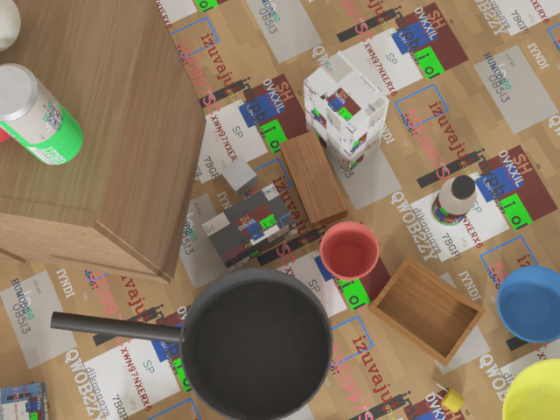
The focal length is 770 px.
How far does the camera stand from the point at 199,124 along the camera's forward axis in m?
1.145

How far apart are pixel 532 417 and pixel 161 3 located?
0.844 metres

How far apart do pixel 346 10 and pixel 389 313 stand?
48.5 cm

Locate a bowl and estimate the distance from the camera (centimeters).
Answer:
[531,304], 109.6 centimeters

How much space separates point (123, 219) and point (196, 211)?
1.047ft

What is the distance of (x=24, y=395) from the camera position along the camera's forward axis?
1.084 metres

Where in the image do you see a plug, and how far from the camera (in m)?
(451, 399), 1.054 m

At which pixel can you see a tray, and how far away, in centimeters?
(427, 311), 110.3 centimeters

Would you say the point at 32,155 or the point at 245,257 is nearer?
the point at 32,155

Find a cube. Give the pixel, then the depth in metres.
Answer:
(239, 176), 1.130 metres

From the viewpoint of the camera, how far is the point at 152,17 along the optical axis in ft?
2.742

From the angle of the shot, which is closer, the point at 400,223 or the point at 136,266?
the point at 136,266

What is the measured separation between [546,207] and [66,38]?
0.717 meters

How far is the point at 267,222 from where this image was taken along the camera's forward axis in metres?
1.073

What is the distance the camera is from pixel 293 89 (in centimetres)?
119.9

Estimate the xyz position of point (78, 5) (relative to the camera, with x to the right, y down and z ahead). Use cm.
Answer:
(-21.5, -21.7, 82.0)

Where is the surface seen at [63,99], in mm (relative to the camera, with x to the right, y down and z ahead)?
(-224, -114, 795)

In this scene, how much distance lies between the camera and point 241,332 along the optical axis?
111.1 centimetres

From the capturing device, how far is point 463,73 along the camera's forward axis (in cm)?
118.8

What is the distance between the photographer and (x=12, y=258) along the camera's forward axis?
1.114 metres
